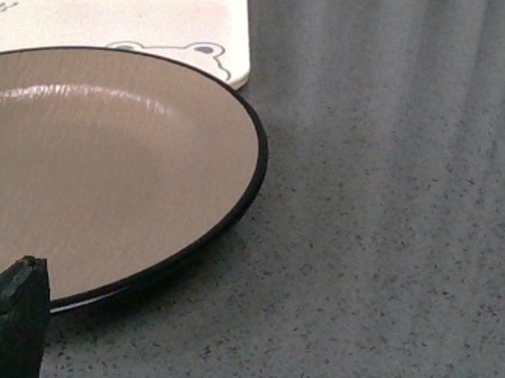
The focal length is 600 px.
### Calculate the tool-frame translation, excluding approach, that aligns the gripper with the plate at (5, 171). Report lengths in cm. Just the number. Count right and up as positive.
(-12.9, -10.4)

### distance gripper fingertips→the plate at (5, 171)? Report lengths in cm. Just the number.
25.3

